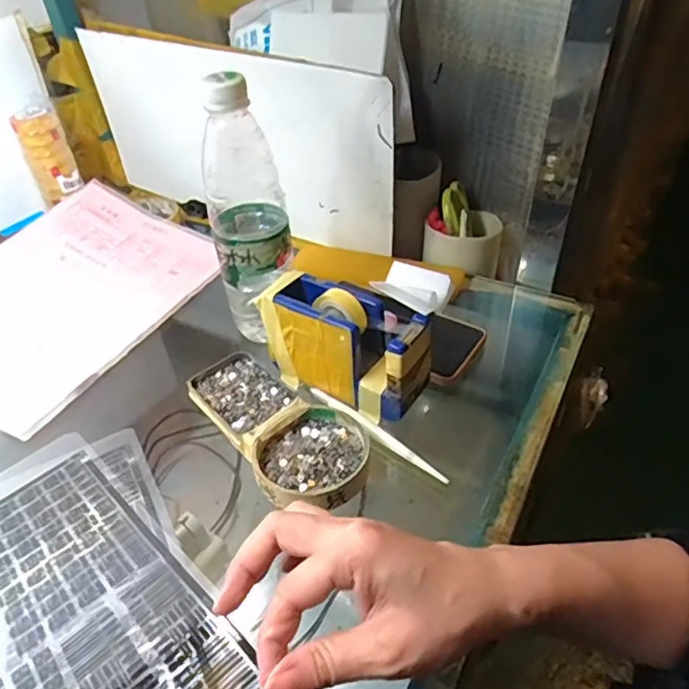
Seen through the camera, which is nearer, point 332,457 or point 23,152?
point 332,457

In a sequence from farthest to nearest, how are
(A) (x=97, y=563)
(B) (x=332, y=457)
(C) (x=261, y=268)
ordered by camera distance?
(C) (x=261, y=268)
(B) (x=332, y=457)
(A) (x=97, y=563)

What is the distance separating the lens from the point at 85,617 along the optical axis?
307 millimetres

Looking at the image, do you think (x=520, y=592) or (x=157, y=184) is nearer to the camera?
(x=520, y=592)

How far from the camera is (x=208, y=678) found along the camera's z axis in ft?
0.85

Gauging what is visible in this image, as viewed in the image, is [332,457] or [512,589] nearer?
[512,589]

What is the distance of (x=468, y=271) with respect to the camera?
0.60 m

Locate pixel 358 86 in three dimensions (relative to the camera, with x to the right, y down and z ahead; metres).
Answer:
(0.012, -0.235, 0.504)

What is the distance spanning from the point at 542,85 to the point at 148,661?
1.811 ft

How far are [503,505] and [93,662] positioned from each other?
0.26 m

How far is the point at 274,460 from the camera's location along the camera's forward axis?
405mm

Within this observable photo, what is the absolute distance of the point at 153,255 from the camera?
64.5cm

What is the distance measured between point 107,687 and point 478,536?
0.759 feet

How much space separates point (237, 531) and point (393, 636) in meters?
0.36

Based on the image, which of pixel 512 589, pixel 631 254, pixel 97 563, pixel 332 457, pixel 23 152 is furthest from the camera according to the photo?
pixel 631 254

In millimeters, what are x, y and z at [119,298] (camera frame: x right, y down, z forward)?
(-231, -47, 567)

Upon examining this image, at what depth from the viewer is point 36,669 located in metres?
0.28

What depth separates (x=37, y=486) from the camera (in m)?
0.41

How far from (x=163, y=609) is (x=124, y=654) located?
2.7 cm

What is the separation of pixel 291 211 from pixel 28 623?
475 mm

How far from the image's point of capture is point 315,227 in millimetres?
644

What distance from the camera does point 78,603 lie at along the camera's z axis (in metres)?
0.32

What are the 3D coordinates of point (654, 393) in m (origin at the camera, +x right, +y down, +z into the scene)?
(0.892, 0.141, 1.594)
